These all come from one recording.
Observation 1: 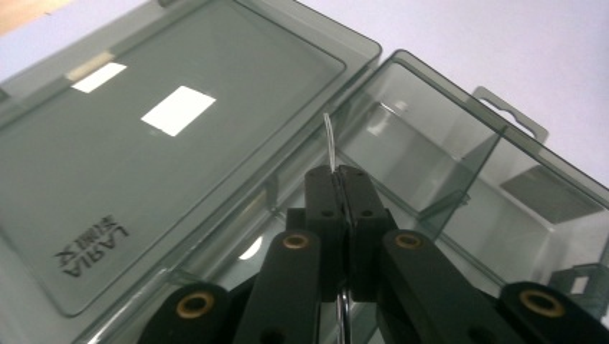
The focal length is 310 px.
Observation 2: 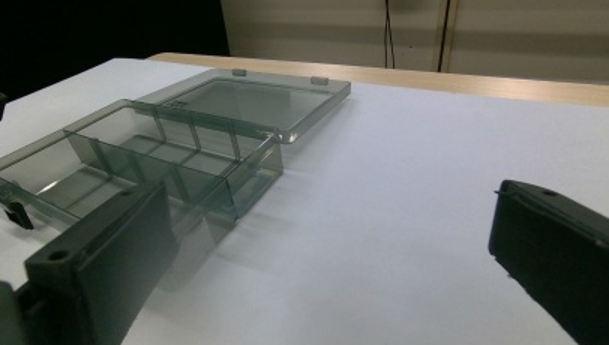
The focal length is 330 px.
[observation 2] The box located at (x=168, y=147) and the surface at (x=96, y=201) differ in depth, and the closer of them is the surface at (x=96, y=201).
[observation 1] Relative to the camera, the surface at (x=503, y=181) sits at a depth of 17.1cm.
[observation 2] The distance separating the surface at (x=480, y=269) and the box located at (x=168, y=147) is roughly 28.1cm.
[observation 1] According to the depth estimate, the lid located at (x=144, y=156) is 16.3cm from the camera.
